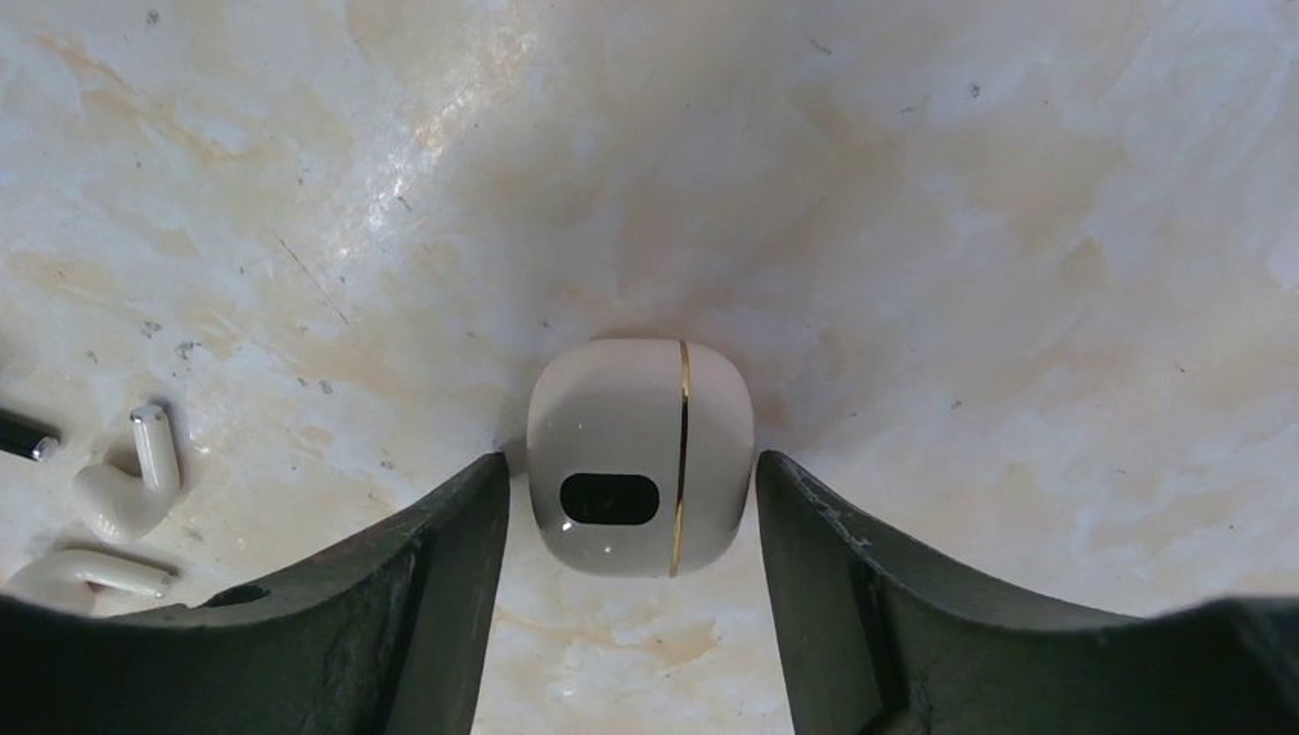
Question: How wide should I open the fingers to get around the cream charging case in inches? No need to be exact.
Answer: I'd say 2 inches.

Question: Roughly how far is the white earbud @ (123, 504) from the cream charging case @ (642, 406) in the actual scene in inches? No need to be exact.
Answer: They're about 5 inches apart.

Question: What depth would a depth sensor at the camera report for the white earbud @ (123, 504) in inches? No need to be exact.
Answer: 6 inches or so.

